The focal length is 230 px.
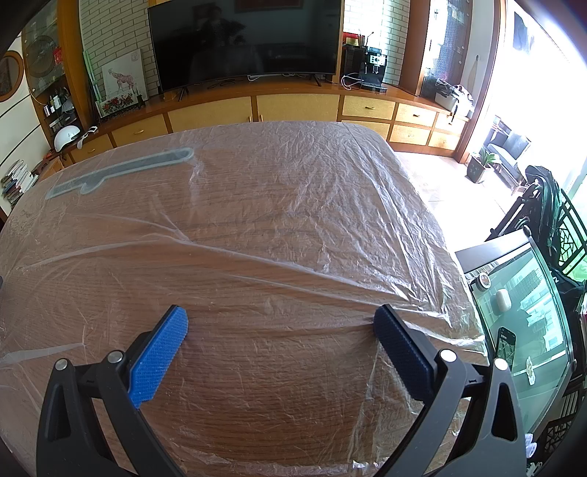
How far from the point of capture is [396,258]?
173 millimetres

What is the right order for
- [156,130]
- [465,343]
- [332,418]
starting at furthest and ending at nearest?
[156,130], [465,343], [332,418]

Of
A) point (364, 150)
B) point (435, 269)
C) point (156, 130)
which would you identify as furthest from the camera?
point (156, 130)

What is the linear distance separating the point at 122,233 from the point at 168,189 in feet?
0.22

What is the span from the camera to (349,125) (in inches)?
12.70

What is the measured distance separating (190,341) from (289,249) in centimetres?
9.7

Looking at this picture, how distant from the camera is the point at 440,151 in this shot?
1660 millimetres

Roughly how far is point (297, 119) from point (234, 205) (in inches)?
55.90

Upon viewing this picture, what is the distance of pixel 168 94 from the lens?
119.2 centimetres

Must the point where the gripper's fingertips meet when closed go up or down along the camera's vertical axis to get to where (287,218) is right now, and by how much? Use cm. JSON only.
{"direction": "up", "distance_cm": 6.1}

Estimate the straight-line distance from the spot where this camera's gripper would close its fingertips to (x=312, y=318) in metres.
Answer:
0.02

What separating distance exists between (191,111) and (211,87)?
11.51 inches

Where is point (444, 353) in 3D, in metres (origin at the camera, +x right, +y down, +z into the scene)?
(0.063, 0.042, 0.064)

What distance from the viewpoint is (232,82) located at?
129.7 centimetres

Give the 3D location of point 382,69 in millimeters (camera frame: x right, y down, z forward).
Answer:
(744, -1330, 1168)

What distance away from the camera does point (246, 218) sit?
0.620ft

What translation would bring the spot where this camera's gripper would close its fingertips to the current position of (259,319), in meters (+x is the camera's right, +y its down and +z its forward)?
(-0.016, 0.009, 0.006)

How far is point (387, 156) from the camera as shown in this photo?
0.894 feet

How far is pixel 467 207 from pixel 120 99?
2772 millimetres

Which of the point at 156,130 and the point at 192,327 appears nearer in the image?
the point at 192,327

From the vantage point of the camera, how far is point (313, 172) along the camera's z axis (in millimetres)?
233

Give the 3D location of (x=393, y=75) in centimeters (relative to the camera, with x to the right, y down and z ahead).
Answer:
(104.9, -163.9, 148.6)

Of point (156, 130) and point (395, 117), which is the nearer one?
point (156, 130)

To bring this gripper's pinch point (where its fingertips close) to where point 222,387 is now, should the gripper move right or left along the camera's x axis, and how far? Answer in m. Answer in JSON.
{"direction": "left", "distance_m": 0.036}

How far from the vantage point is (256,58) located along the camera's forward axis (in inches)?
43.69

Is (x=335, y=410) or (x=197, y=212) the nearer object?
(x=335, y=410)

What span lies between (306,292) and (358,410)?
3.39 inches
